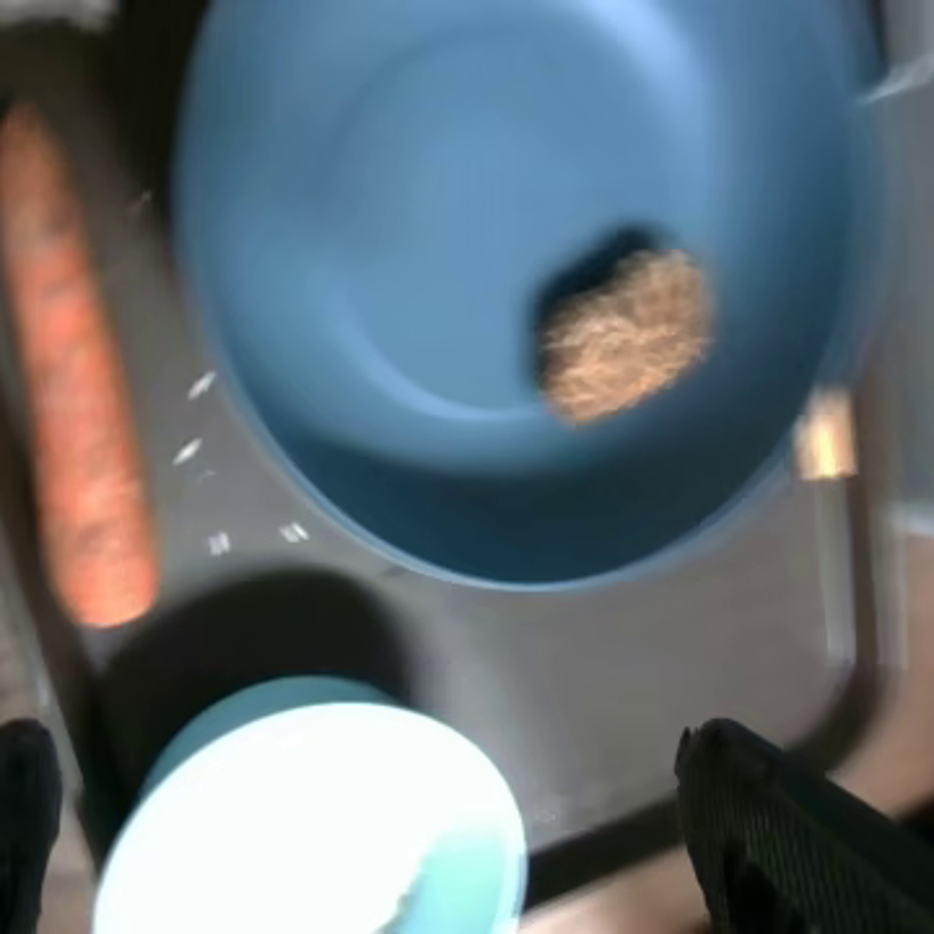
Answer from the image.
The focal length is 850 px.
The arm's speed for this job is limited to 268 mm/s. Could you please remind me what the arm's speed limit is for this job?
268 mm/s
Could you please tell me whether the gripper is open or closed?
Open
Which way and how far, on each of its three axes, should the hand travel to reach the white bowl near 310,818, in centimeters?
2.0 to the left, 14.8 down, 12.3 forward
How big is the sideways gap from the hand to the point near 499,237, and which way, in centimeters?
3.9 to the right
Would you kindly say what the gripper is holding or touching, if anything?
Nothing that can be seen
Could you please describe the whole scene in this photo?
A large blue bowl with a rough brown lump inside sits on a dark grey tray, with a long orange carrot-like object to its left. A pale teal cup or bowl, brightly lit and nearly white inside, is at the bottom. Dark gripper fingers show at the lower left and lower right edges, and the picture is somewhat blurry.
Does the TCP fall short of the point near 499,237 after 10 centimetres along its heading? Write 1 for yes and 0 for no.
1
